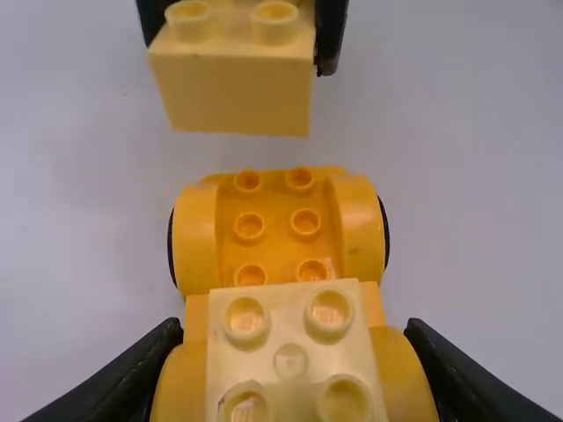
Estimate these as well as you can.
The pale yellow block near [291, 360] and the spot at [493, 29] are 22.2 cm apart.
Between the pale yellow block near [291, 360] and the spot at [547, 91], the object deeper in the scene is the spot at [547, 91].
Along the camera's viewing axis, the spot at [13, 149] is 14.6 cm out.
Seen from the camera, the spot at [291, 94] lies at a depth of 7.0 cm.
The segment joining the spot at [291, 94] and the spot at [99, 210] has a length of 9.6 cm.
